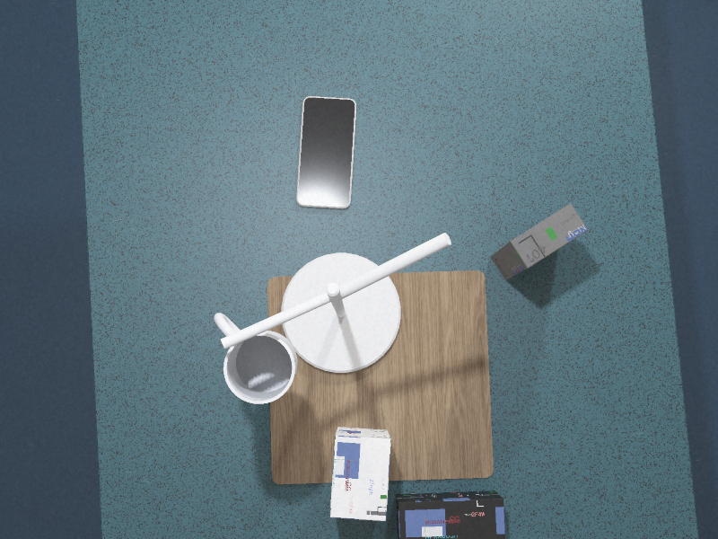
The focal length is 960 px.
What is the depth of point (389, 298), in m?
1.284
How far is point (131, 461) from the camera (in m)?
1.280
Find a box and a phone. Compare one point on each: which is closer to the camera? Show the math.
Box: pixel (360, 473), depth: about 112.7 cm
Phone: pixel (326, 153), depth: about 131.1 cm
Compare the depths: 112.7 < 131.1
Closer: box
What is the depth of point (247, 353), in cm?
105.4
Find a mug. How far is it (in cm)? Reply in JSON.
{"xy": [258, 364], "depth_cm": 105.4}
